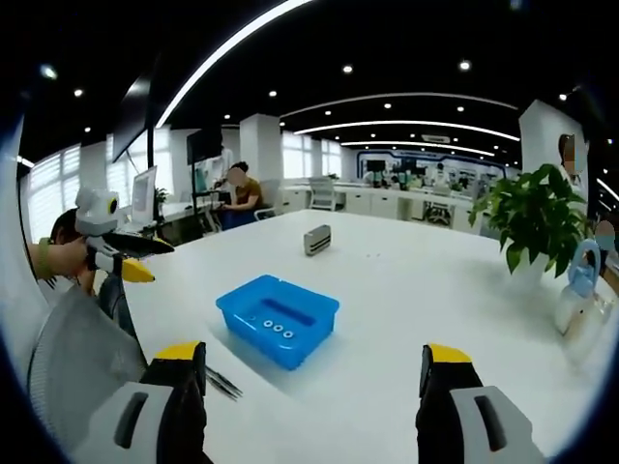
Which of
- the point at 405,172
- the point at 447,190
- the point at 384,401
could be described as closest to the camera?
the point at 384,401

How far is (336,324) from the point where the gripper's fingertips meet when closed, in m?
0.22

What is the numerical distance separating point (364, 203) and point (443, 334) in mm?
2615

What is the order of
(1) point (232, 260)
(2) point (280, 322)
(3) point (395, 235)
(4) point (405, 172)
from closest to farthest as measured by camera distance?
(2) point (280, 322), (1) point (232, 260), (3) point (395, 235), (4) point (405, 172)

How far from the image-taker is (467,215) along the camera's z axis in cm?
201.0

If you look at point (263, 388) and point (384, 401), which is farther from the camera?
point (263, 388)

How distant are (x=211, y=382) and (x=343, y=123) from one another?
5.57m

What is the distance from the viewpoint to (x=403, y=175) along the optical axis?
4.88 metres

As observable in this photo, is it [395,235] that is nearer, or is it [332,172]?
[395,235]

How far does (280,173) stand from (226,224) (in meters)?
2.45

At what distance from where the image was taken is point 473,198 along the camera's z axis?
226.5 cm

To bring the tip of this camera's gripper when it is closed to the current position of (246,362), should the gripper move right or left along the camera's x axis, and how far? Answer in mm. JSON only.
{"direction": "left", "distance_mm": 98}

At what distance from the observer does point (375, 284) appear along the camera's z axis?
0.44 metres

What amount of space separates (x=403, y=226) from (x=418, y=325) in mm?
697

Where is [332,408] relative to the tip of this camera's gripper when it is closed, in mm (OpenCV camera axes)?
(19, 124, 54)

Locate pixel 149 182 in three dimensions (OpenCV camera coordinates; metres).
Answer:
(-0.705, -0.280, 0.643)

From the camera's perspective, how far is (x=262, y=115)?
3.35m

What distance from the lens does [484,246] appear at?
64.0 centimetres

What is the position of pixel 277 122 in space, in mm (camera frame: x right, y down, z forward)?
(-738, -2609, 3662)

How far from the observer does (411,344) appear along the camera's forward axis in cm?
26.4

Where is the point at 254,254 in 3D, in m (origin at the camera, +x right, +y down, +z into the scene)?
(-0.181, 0.025, 0.626)

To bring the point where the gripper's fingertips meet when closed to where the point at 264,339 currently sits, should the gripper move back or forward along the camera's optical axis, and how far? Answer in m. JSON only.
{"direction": "forward", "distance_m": 0.114}

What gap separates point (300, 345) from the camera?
0.23 m

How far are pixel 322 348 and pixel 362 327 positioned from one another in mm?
81

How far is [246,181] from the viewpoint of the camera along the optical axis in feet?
6.65

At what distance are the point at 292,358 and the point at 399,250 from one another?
0.52 m

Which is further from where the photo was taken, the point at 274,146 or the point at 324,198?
the point at 274,146
